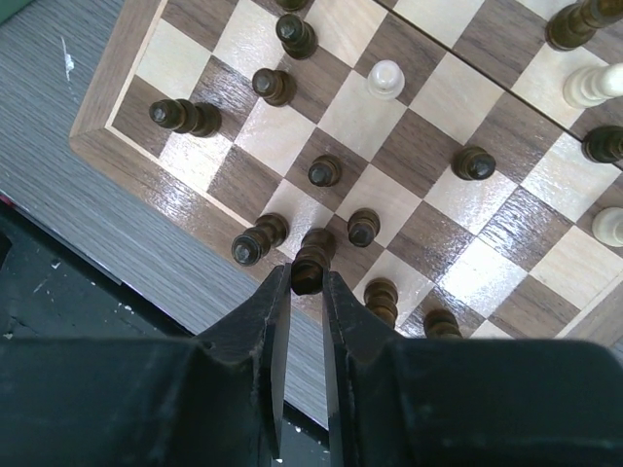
How far must you still advance to be level with the checked wooden board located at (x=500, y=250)? Answer in centimetres. Digits only.
=> 2.6
how far do the fingers have to go forward to get to the dark brown pawn located at (x=274, y=85)
Answer in centimetres. Digits only.
=> 6.3
The dark brown pawn located at (x=274, y=85) — left of the gripper or not?
=> Yes.
Do you need to move left to be aligned with the checked wooden board?
=> No.
